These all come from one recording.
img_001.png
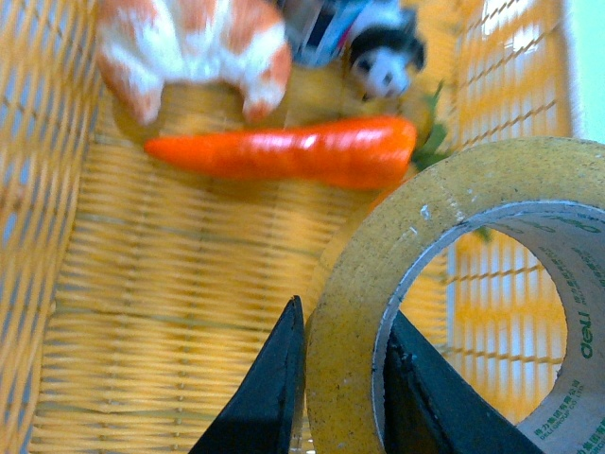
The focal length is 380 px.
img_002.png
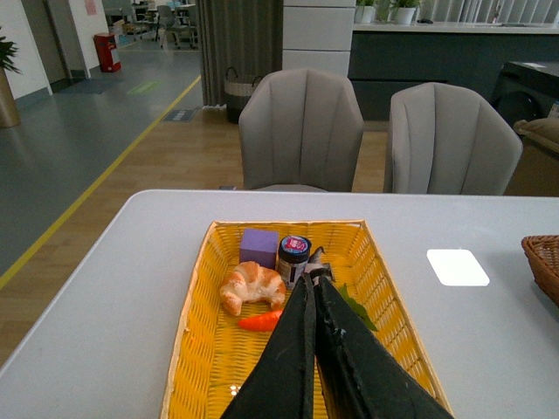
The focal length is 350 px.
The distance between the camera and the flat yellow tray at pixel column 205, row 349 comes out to 44.1 centimeters.
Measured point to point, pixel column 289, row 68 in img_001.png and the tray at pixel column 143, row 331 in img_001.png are 15.8 centimeters apart.
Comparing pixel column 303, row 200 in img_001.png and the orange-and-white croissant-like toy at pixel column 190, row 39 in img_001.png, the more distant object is pixel column 303, row 200 in img_001.png.
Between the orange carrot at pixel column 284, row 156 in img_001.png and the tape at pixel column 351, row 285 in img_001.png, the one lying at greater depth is the orange carrot.
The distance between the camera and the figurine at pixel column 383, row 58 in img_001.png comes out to 21.3 centimeters.
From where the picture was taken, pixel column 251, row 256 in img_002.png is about 54.9 centimeters away.
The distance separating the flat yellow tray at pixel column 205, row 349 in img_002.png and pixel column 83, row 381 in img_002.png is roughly 15.8 centimeters.
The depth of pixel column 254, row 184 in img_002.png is 134.5 centimeters.
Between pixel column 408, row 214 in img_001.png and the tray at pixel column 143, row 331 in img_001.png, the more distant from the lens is the tray at pixel column 143, row 331 in img_001.png.
